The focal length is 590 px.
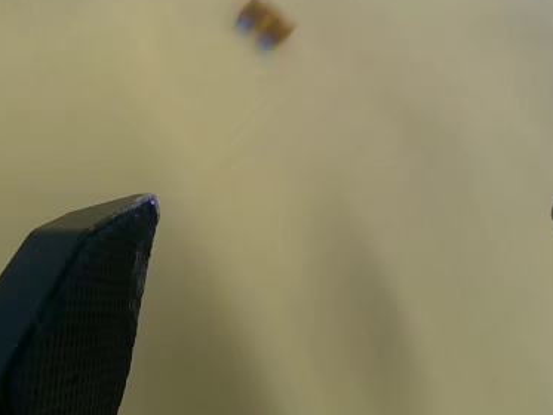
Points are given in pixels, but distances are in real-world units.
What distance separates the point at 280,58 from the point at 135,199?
0.122 m

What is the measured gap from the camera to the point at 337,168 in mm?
188

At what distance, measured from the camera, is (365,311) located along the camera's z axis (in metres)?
0.165

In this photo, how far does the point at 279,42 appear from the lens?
0.206m

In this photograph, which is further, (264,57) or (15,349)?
(264,57)

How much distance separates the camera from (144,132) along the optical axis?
158 millimetres

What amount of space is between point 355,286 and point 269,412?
0.152 ft

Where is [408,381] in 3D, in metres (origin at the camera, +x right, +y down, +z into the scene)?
(0.035, 0.046, 0.160)

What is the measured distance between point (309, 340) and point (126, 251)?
75mm

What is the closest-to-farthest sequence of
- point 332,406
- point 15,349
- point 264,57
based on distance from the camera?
1. point 15,349
2. point 332,406
3. point 264,57

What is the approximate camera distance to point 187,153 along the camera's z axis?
16.2 centimetres

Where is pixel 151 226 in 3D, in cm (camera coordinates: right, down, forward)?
(-2.1, 0.3, 9.9)

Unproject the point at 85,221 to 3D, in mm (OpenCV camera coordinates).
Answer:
(-26, 2, 80)

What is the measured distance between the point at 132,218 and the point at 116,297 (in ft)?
0.041

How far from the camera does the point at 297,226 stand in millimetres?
168

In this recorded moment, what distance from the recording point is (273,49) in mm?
203

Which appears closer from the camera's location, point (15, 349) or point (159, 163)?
point (15, 349)

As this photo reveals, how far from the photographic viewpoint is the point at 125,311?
8.7 centimetres

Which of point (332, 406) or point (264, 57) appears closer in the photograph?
point (332, 406)

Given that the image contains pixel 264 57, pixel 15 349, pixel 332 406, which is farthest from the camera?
pixel 264 57

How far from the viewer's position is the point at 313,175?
18.2 cm

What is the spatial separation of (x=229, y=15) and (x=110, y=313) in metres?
0.144
